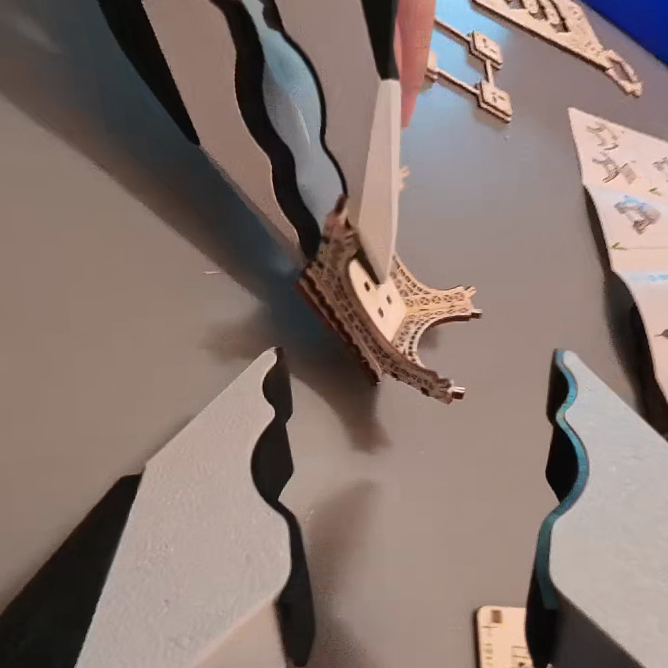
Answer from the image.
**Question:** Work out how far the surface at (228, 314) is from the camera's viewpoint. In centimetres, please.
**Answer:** 20.0 cm or so.

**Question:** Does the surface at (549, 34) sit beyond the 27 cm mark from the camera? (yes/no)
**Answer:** yes

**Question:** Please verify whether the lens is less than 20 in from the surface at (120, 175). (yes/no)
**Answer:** yes

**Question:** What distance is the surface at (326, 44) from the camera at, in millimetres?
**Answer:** It's about 169 mm away.

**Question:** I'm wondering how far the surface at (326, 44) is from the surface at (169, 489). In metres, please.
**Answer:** Roughly 0.136 m in a straight line.

